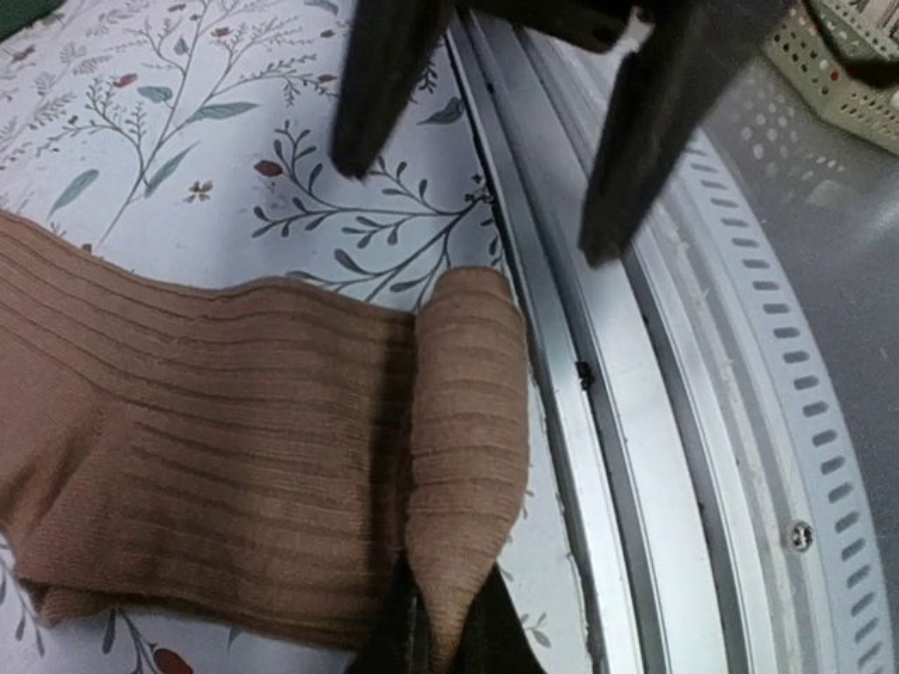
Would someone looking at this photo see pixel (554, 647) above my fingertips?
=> no
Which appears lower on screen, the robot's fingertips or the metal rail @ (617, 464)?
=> the robot's fingertips
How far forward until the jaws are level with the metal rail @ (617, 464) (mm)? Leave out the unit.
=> 34
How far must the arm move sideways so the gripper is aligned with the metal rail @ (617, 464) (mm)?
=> 47 to the right
